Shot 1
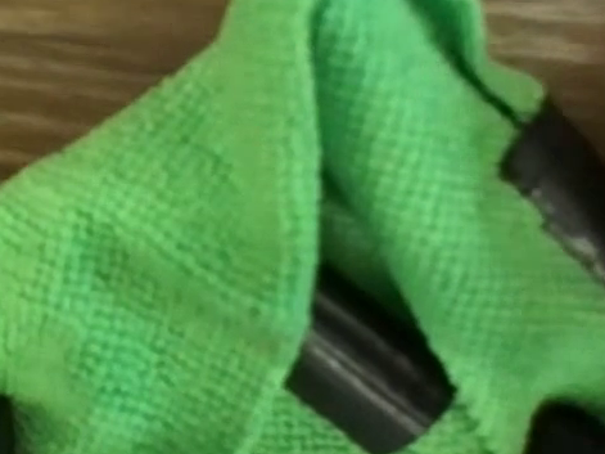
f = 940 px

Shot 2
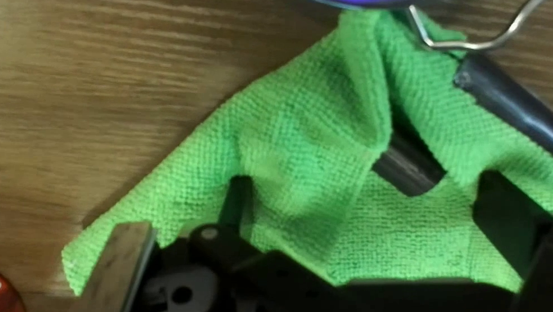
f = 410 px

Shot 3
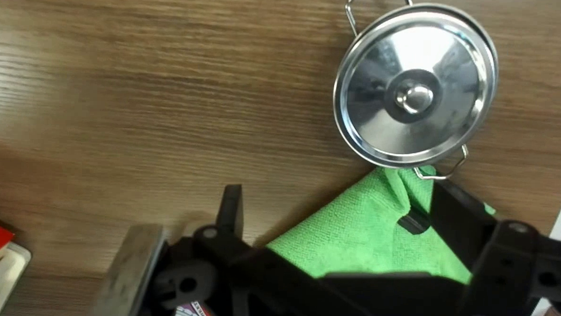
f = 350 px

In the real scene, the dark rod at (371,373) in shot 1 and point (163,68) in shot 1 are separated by 5.8 cm, point to point.
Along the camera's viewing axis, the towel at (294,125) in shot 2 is 13.9 cm out.
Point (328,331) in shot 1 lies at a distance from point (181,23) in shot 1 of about 5.3 cm.
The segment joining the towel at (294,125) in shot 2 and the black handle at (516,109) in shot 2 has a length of 7.3 cm.
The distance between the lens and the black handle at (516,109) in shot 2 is 13.0 cm.
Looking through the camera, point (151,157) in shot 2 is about 16.6 cm away.
